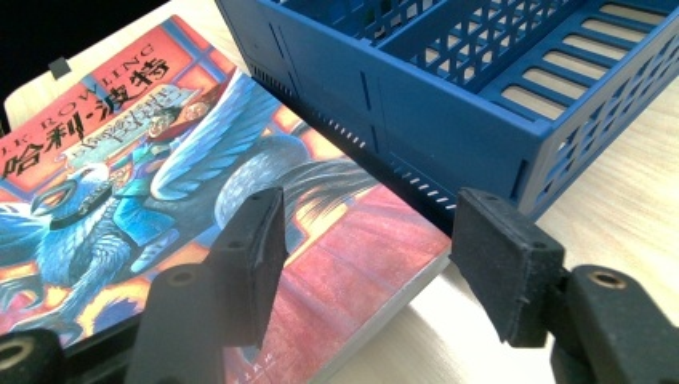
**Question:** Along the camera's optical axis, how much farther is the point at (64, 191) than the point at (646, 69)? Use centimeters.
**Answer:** Roughly 2.5cm farther from the camera.

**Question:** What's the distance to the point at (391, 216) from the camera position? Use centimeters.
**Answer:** The camera is 12.8cm from the point at (391, 216).

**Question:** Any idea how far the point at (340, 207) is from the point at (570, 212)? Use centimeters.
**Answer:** Roughly 13.6cm in a straight line.

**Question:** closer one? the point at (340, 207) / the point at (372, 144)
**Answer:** The point at (340, 207), by the look of it.

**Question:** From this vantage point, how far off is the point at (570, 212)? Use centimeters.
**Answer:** It's 18.7cm away.

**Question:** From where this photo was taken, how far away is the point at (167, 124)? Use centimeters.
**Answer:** Roughly 18.8cm.

